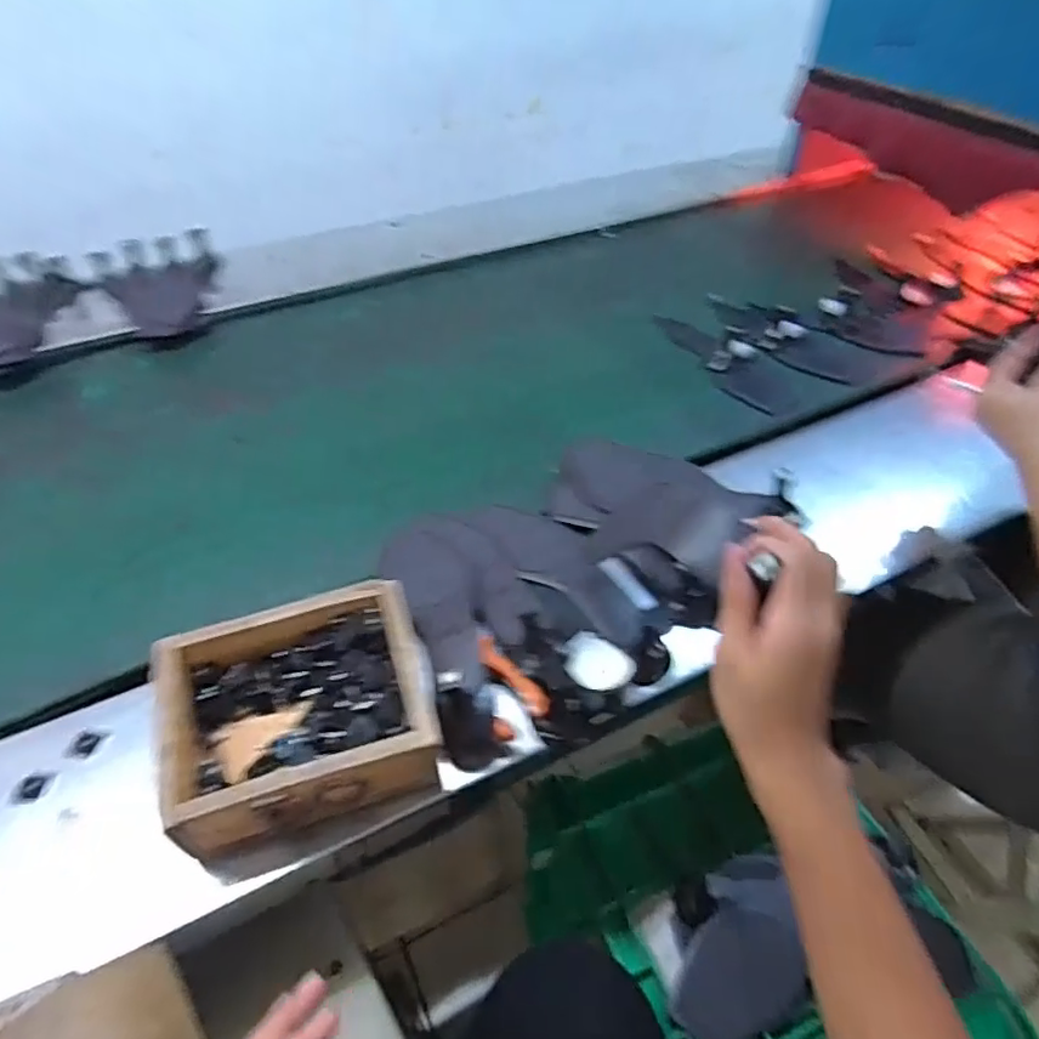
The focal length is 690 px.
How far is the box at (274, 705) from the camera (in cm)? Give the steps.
Opposite edges: (157, 776), (434, 698)
True size: about 21.2 cm
Apparent size = sqrt((434 - 157)^2 + (776 - 698)^2) = 288 px
Distance from the camera = focal length * true size / apparent size = 690 * 21.2 / 288 = 50.8 cm
